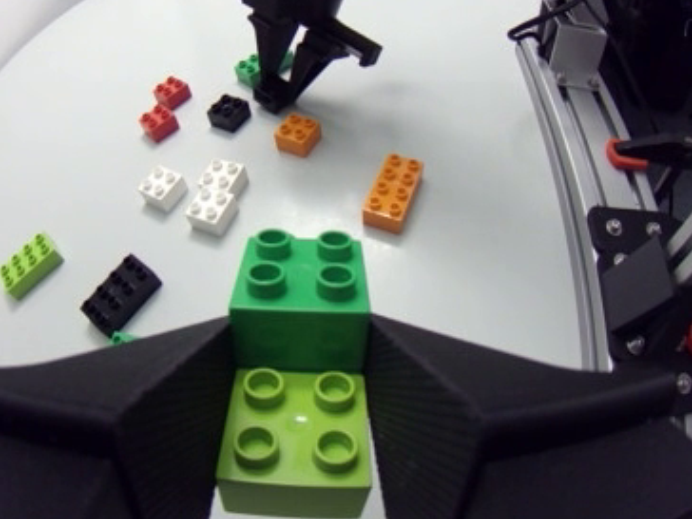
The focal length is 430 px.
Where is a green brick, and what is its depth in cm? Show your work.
Pixel: (301, 301)
Edges: (230, 299), (367, 303)
Size in the image = √((367 − 230)² + (303 − 299)²) = 137 px
Real size ≈ 3.0 cm
Depth = focal length × real size ÷ size in the image = 430 × 3.0 ÷ 137 = 9.4 cm
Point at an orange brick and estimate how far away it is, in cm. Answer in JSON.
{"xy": [394, 191], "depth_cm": 33.2}
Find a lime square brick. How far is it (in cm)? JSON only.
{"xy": [35, 261], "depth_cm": 33.9}
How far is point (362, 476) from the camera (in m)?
0.072
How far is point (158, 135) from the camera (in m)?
0.433
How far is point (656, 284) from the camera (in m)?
0.179
